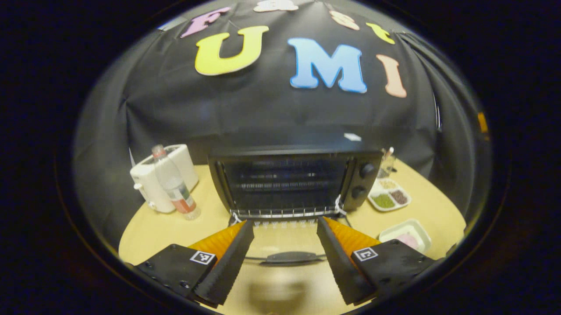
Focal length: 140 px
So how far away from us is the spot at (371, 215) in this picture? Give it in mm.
Maybe 286 mm.
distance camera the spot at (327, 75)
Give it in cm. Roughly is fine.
It's about 45 cm away.
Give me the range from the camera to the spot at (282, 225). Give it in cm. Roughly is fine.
I'd say 29 cm.
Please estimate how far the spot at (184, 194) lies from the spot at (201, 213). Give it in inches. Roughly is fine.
Estimated: 3 in.
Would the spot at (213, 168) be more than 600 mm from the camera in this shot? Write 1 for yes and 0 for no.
0
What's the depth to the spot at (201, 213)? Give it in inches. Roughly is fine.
13 in.
